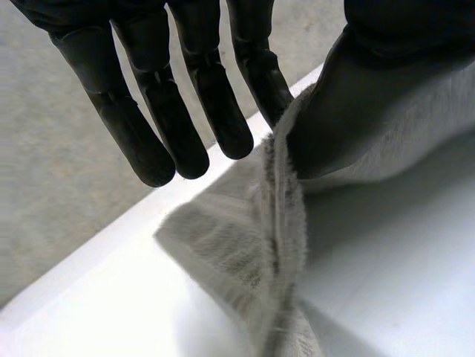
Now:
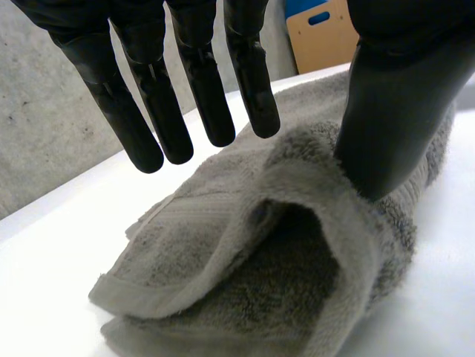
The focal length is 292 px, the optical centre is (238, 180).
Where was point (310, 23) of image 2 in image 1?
out of view
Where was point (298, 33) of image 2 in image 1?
out of view
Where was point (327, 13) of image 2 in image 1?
out of view
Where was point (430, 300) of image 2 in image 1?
out of view
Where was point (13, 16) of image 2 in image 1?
out of view
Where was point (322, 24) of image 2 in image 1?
out of view
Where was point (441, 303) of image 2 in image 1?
out of view
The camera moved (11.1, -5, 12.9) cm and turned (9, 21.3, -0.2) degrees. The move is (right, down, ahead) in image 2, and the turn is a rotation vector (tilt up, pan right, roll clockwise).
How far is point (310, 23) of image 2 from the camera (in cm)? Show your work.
In image 1: out of view, so can't triangulate
Depth ~ 118.0 cm
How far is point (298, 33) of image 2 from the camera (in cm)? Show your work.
In image 1: out of view, so can't triangulate
Depth ~ 120.6 cm
